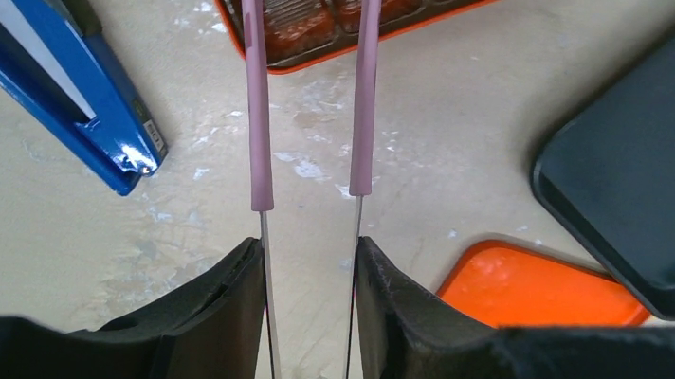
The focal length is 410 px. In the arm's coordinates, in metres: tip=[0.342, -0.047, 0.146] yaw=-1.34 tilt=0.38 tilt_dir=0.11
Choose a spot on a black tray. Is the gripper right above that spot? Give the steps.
Black tray: at (631, 167)
Spot straight below the gripper: (310, 125)
Gap right in the picture ≈ 0.232 m
Gap up in the picture ≈ -0.033 m
Picture right, in the arm's axes = (cos(yaw), sin(yaw)) = (cos(-1.34), sin(-1.34)) = (0.229, -0.973)
Picture up, in the arm's axes = (-sin(yaw), cos(yaw)) = (0.973, 0.229)
Move = gap right * picture right + gap up * picture up = 0.232 * (0.229, -0.973) + (-0.033) * (0.973, 0.229) = (0.021, -0.233) m
Target = tip + move = (0.342, -0.047) + (0.021, -0.233) = (0.363, -0.280) m
Distance to move = sqrt(0.021^2 + (-0.233)^2) = 0.234 m
Lined up (within 0.02 m)? 0.234 >= 0.02, so no
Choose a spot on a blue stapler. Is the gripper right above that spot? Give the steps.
Blue stapler: at (6, 4)
Spot straight below the gripper: (310, 125)
Gap right in the picture ≈ -0.152 m
Gap up in the picture ≈ 0.076 m
Picture right, in the arm's axes = (cos(yaw), sin(yaw)) = (cos(-1.34), sin(-1.34)) = (0.229, -0.973)
Picture up, in the arm's axes = (-sin(yaw), cos(yaw)) = (0.973, 0.229)
Move = gap right * picture right + gap up * picture up = -0.152 * (0.229, -0.973) + 0.076 * (0.973, 0.229) = (0.039, 0.165) m
Target = tip + move = (0.342, -0.047) + (0.039, 0.165) = (0.381, 0.118) m
Distance to move = sqrt(0.039^2 + 0.165^2) = 0.170 m
Lined up (within 0.02 m)? 0.170 >= 0.02, so no
